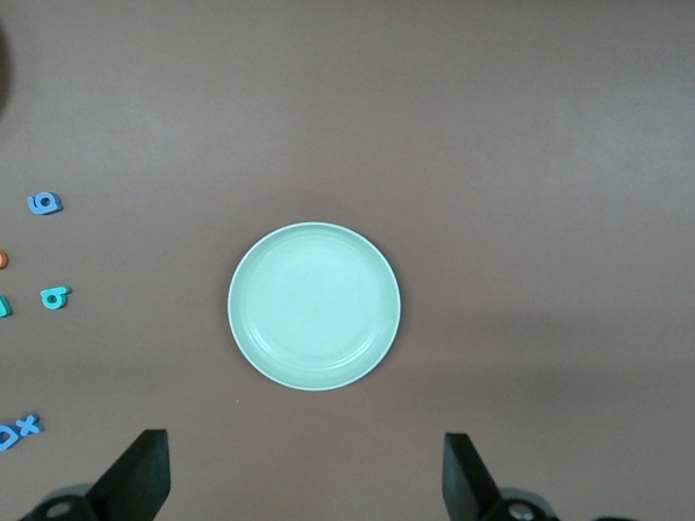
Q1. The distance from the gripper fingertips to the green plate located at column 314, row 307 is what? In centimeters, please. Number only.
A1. 39.7

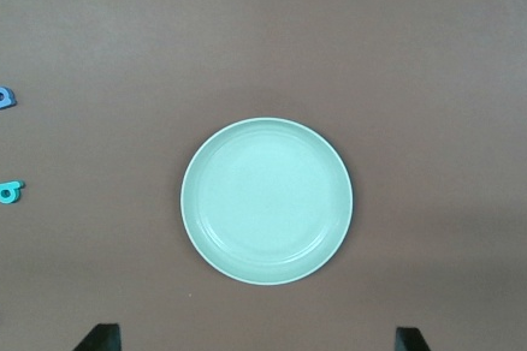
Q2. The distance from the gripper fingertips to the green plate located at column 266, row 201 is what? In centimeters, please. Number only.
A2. 39.7

